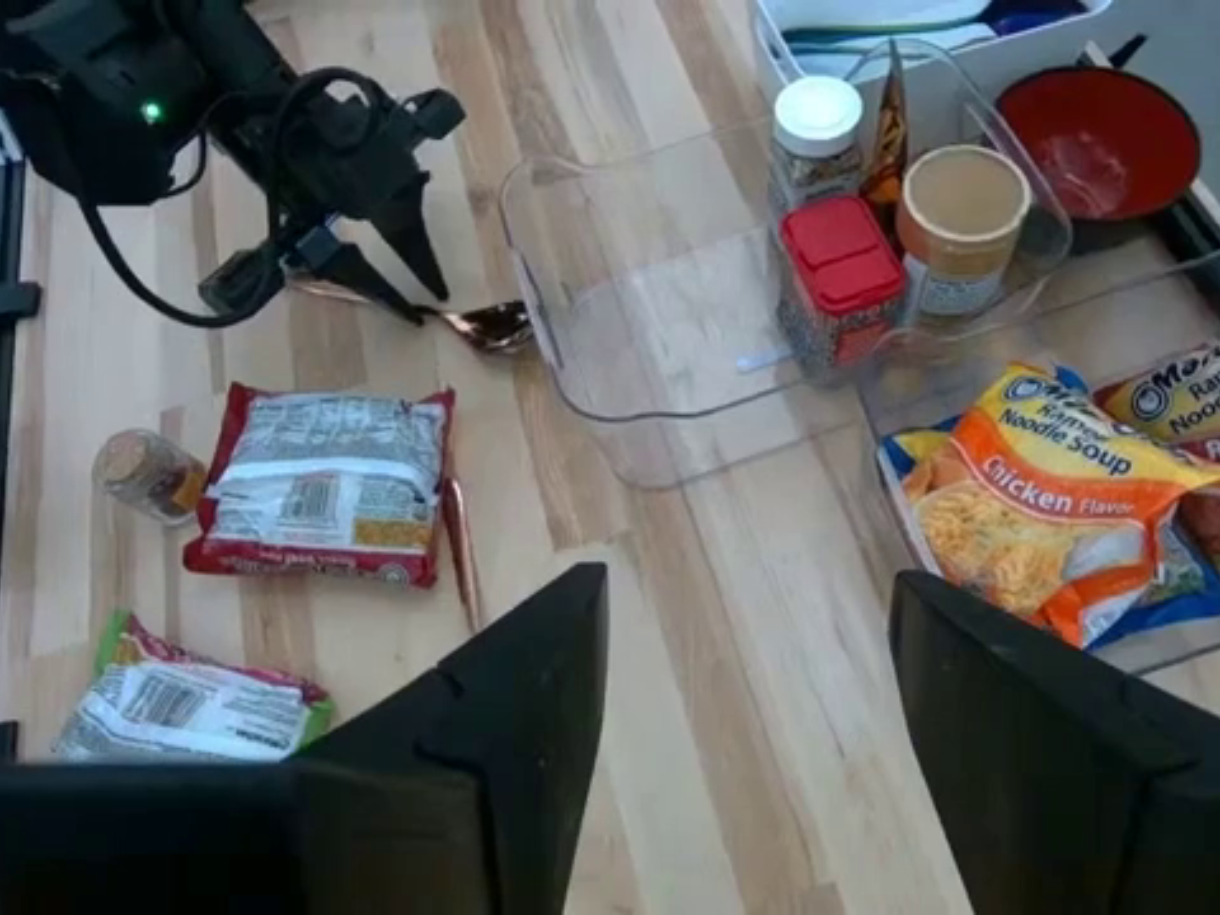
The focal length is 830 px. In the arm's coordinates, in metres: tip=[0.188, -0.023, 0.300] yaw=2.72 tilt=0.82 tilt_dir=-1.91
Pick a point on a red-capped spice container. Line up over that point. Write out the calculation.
Red-capped spice container: at (842, 268)
Where the gripper would land: (755, 792)
Gap right in the picture ≈ 0.052 m
Gap up in the picture ≈ 0.237 m
Picture right, in the arm's axes = (cos(yaw), sin(yaw)) = (cos(2.72), sin(2.72)) = (-0.912, 0.409)
Picture up, in the arm's axes = (-sin(yaw), cos(yaw)) = (-0.409, -0.912)
Move = gap right × picture right + gap up × picture up = 0.052 × (-0.912, 0.409) + 0.237 × (-0.409, -0.912) = (-0.144, -0.195) m
Target = tip + move = (0.188, -0.023) + (-0.144, -0.195) = (0.044, -0.218) m
Distance to move = √((-0.144)² + (-0.195)²) = 0.242 m
Lined up before moving (within 0.02 m)? 0.242 ≥ 0.02, so no
